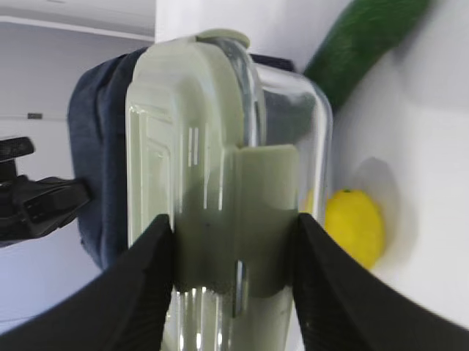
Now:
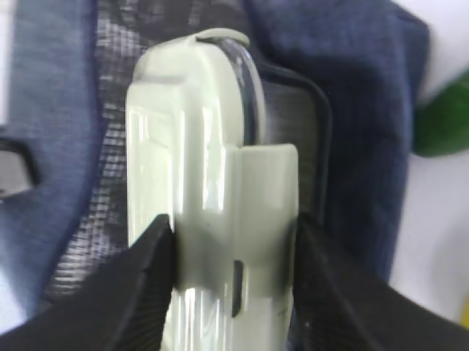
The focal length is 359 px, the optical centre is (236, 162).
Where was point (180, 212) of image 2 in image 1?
moved
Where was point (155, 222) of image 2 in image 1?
on the gripper
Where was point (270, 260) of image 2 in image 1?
moved
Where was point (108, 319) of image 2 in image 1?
on the gripper
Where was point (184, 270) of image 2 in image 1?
moved
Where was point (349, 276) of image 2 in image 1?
on the gripper
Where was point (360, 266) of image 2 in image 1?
on the gripper
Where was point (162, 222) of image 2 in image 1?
on the gripper
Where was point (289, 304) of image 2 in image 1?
moved
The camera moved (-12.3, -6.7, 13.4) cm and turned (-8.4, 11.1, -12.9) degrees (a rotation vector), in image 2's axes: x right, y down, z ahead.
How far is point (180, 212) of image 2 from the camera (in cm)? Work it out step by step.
Same point in image 1: it moved, so can't triangulate
Estimated depth ~ 10.5 cm
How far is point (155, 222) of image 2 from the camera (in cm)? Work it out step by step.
Same point in image 1: it moves with the camera, so can't triangulate
Estimated depth ~ 10.7 cm
